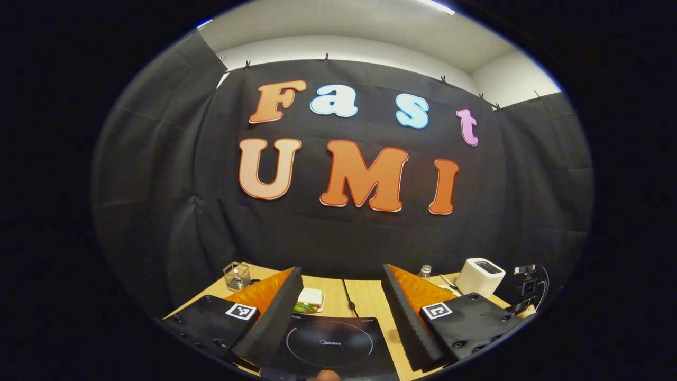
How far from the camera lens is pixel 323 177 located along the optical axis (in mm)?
676

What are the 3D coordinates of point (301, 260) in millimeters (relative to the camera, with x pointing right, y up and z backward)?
(-170, -366, -726)

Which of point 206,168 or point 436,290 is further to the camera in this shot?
point 206,168

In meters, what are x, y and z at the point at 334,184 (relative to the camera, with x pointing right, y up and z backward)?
(-0.013, 0.033, -0.674)

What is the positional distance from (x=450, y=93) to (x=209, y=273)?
6.218 ft

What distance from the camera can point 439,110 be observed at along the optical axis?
72.0cm

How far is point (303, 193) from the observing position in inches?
26.85

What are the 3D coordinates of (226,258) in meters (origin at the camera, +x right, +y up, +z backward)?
(-0.584, -0.395, -0.685)

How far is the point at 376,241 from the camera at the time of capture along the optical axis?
704 mm

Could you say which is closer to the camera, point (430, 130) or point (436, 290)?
point (436, 290)

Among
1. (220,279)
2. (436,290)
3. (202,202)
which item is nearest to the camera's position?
(436,290)

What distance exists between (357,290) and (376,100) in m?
0.99

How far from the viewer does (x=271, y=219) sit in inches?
27.55

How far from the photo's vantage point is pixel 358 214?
0.69m

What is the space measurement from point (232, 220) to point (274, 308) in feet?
2.61

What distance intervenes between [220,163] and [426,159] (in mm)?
986

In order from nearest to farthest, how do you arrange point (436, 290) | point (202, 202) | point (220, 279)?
point (436, 290)
point (220, 279)
point (202, 202)

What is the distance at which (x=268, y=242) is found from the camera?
0.72 metres

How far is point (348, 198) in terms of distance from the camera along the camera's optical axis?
68.2cm

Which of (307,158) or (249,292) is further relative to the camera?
(307,158)

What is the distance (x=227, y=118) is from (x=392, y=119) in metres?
0.87

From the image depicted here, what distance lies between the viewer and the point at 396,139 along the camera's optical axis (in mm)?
689

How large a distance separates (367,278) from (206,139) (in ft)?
3.80
